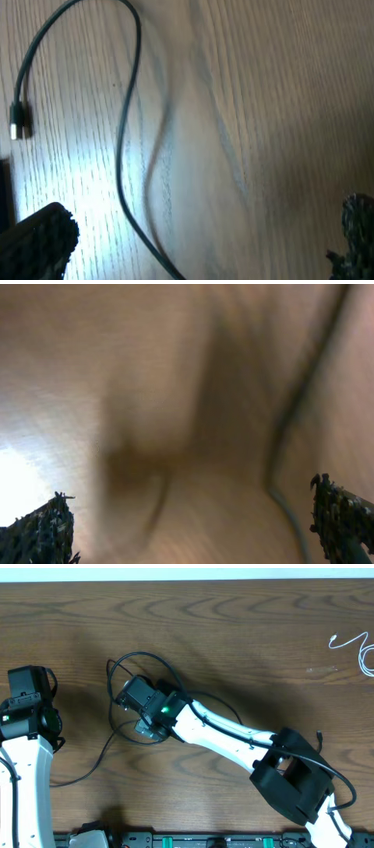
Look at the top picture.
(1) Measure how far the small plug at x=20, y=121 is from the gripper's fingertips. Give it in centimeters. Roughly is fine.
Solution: roughly 25 cm
